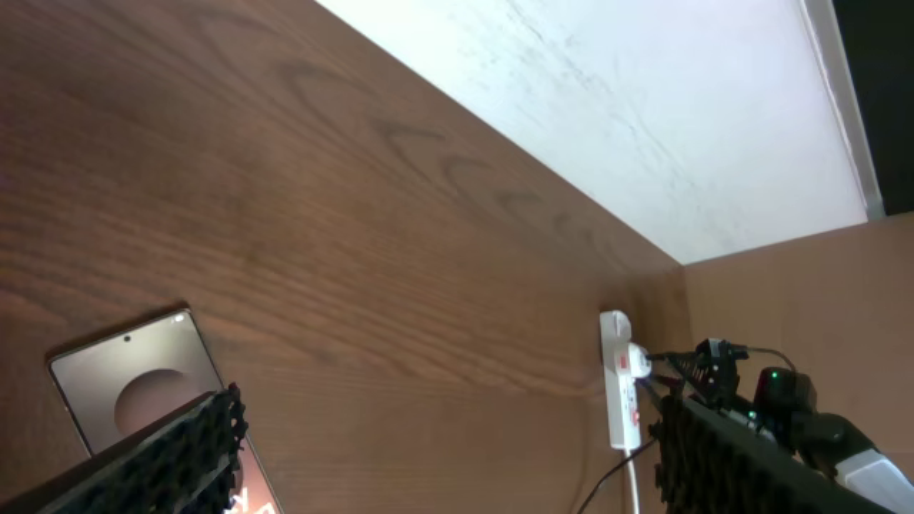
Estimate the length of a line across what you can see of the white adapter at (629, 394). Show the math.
True size ~ 20.5 cm
Edge pixels: (622, 313), (634, 448)
Apparent size = sqrt((634 - 622)**2 + (448 - 313)**2) = 136 px
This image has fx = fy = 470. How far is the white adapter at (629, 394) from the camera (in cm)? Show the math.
Depth = focal length * true size / apparent size = 470 * 20.5 / 136 = 70.8 cm
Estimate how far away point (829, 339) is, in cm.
89.1
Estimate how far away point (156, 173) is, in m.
0.324
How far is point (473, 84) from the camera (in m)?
0.581
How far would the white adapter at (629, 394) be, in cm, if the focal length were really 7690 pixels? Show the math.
Depth = focal length * true size / apparent size = 7690 * 20.5 / 136 = 1159.2 cm
